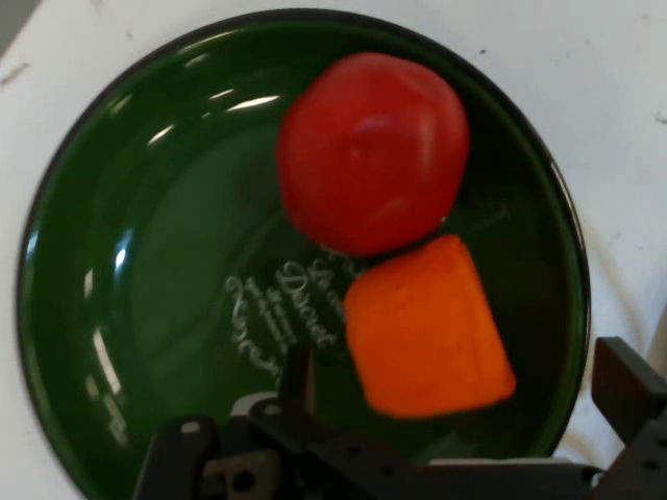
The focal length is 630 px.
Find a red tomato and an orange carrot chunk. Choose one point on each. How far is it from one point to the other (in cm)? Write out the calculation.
Red tomato: pixel (370, 150), depth ≈ 19.9 cm
Orange carrot chunk: pixel (428, 329), depth ≈ 20.9 cm
Gap in the image plane ≈ 6.1 cm
Depth gap = 20.9 − 19.9 = 1.0 cm
Straight-line distance = √(gap in the image plane² + depth gap²) = √(6.1² + 1.0²) = 6.2 cm
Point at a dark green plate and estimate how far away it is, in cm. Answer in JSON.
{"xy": [134, 260], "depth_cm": 28.0}
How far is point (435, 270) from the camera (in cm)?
21.2
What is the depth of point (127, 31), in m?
0.29
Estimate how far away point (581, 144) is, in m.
0.26
